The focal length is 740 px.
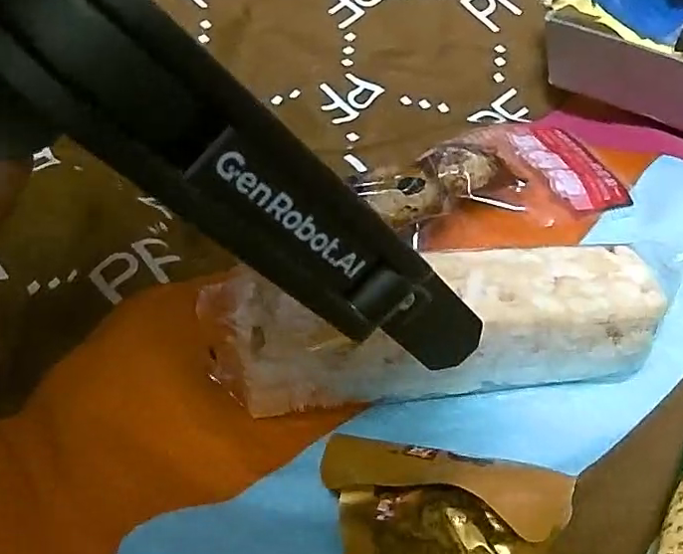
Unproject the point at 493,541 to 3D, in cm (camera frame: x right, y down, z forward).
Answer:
(2.8, 5.0, 13.3)

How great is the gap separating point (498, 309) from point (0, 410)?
0.466 ft

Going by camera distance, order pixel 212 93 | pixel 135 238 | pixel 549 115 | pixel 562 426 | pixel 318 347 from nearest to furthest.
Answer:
pixel 212 93 → pixel 318 347 → pixel 562 426 → pixel 135 238 → pixel 549 115

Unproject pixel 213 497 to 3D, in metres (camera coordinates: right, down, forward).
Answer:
(-0.032, 0.052, 0.174)

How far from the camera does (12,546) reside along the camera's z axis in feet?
0.500

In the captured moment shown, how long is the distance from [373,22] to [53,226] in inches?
7.38

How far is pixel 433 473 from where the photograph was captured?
14.0cm

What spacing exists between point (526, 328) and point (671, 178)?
4.41 inches

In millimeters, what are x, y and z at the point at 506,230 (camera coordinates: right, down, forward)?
(57, -17, 258)

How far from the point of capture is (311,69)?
0.347 meters

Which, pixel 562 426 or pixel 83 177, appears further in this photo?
pixel 83 177

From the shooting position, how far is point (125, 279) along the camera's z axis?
0.735 ft

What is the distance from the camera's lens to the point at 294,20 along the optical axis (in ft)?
1.172

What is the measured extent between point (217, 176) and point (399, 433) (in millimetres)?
121

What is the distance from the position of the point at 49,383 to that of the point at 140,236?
0.061m

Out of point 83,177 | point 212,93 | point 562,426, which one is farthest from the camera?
point 83,177

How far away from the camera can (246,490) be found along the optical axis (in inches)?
6.97

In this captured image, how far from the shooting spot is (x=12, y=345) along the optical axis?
217mm

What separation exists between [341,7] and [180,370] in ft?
0.752

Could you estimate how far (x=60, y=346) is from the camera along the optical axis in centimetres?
21.4

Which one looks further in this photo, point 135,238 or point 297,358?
point 135,238

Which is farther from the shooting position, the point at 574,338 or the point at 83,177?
the point at 83,177

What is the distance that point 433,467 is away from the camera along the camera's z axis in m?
0.141
